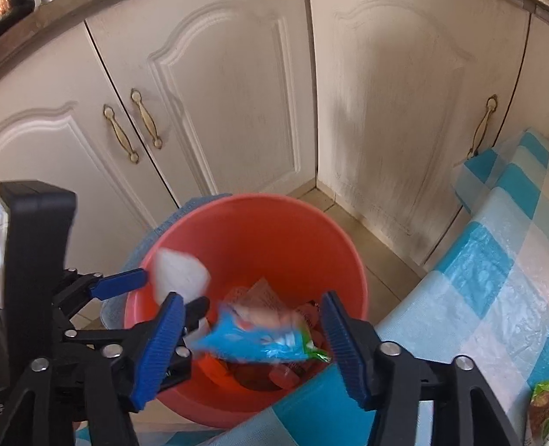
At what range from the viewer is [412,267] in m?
0.666

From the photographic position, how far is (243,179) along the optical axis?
0.663 metres

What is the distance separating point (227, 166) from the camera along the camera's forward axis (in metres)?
0.599

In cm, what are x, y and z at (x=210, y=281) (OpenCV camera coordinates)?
(-8.7, 8.1, 35.6)

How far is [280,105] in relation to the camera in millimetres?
577

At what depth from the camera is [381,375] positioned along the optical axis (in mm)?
69

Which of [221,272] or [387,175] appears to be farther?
[387,175]

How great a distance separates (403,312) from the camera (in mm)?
121

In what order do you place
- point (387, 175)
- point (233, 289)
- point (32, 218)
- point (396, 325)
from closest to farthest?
1. point (32, 218)
2. point (396, 325)
3. point (233, 289)
4. point (387, 175)

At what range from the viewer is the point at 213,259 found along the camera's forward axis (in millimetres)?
328

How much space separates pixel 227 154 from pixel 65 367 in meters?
0.559

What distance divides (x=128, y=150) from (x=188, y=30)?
233 millimetres

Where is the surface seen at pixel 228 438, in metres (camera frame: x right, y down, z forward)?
(-0.019, 0.097, 0.091)

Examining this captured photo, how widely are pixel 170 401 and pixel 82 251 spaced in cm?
46.8

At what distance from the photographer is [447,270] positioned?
0.131 meters

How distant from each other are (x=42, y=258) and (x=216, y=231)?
0.224 metres

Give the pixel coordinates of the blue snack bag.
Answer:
(258,335)

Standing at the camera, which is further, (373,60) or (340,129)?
(340,129)
